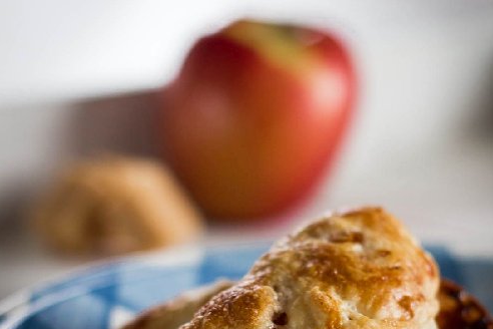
For the red apple, the width is 7.3 centimetres.
From the viewpoint of this photo, the red apple is 59.1 centimetres away.
